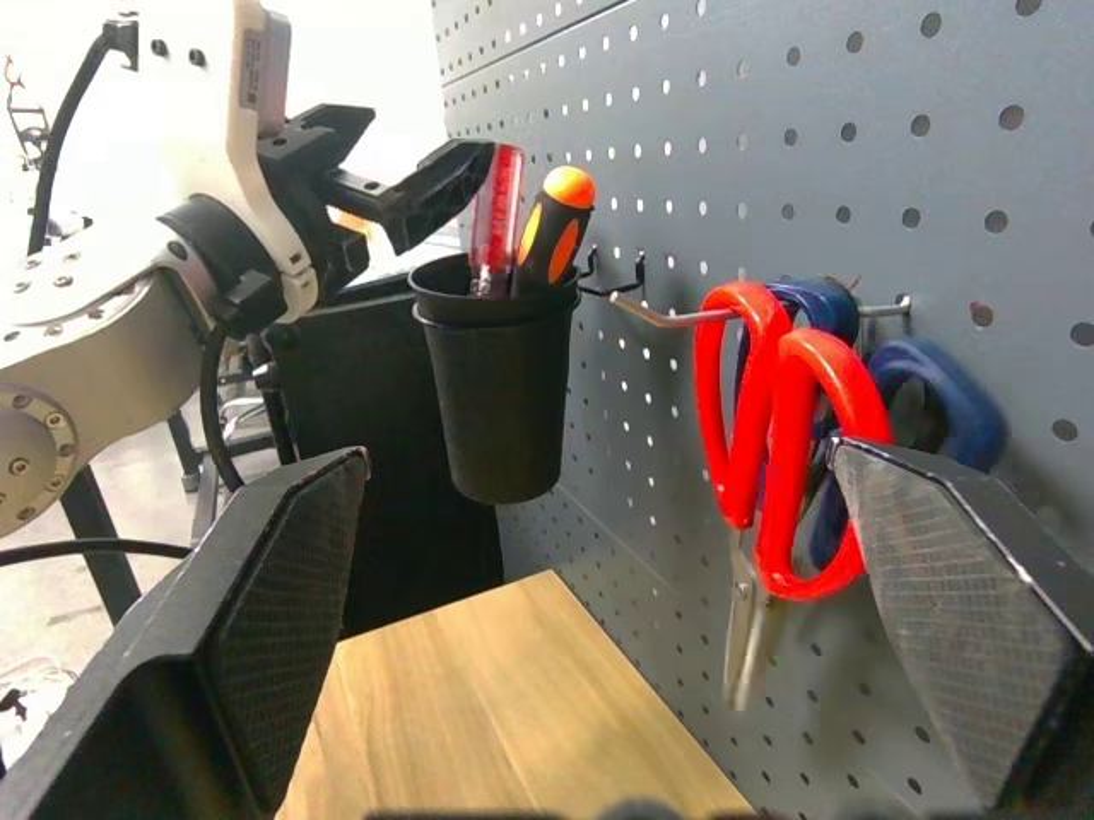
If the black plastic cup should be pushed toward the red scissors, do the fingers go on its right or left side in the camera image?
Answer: Left.
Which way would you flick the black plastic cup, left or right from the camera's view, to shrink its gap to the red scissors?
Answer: Right.
